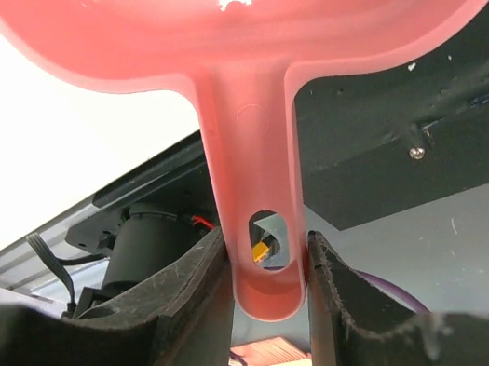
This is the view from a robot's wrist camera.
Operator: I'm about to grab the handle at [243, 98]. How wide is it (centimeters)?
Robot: ~2.5 centimeters
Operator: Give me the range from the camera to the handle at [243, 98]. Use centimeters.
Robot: ~10.7 centimeters
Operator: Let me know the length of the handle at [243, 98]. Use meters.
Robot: ~0.072 meters
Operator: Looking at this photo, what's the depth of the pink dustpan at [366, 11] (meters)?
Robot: ~0.113 meters
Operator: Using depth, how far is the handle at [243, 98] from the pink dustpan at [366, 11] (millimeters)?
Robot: ~43 millimeters
